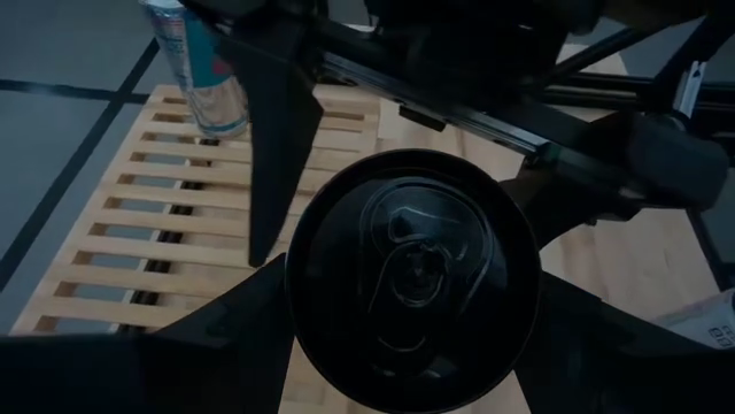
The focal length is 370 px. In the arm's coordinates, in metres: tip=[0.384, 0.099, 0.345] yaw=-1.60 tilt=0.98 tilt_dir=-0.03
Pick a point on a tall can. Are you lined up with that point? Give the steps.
Tall can: at (202, 73)
Spot straight below the gripper: (404, 275)
Gap right in the image ≈ -0.151 m
Gap up in the image ≈ 0.228 m
Image right, in the arm's axes = (cos(yaw), sin(yaw)) = (cos(-1.60), sin(-1.60)) = (-0.029, -1.000)
Image up, in the arm's axes = (-sin(yaw), cos(yaw)) = (1.000, -0.029)
Move = gap right × image right + gap up × image up = -0.151 × (-0.029, -1.000) + 0.228 × (1.000, -0.029) = (0.232, 0.144) m
New position = tip + move = (0.384, 0.099) + (0.232, 0.144) = (0.616, 0.243) m
Distance to move = √(0.232² + 0.144²) = 0.273 m
Lined up (within 0.02 m)? 0.273 ≥ 0.02, so no
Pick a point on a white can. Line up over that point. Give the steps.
White can: at (703, 322)
Spot straight below the gripper: (404, 275)
Gap right in the image ≈ 0.294 m
Gap up in the image ≈ 0.066 m (measured parallel to the ground, though from here the point appears below the landing spot)
Image right, in the arm's axes = (cos(yaw), sin(yaw)) = (cos(-1.60), sin(-1.60)) = (-0.029, -1.000)
Image up, in the arm's axes = (-sin(yaw), cos(yaw)) = (1.000, -0.029)
Move = gap right × image right + gap up × image up = 0.294 × (-0.029, -1.000) + 0.066 × (1.000, -0.029) = (0.057, -0.296) m
New position = tip + move = (0.384, 0.099) + (0.057, -0.296) = (0.441, -0.197) m
Distance to move = √(0.057² + (-0.296)²) = 0.301 m
Already lined up (within 0.02 m)? 0.301 ≥ 0.02, so no
